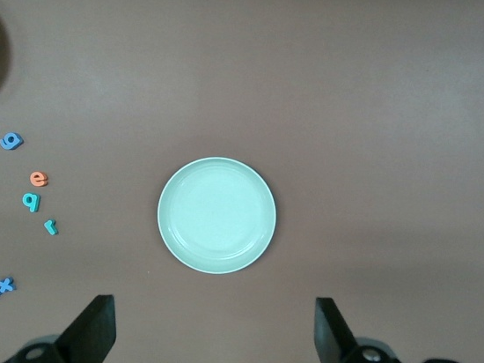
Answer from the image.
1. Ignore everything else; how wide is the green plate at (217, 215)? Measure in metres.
Probably around 0.200 metres.
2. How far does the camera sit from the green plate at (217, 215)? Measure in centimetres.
59.2 centimetres or so.
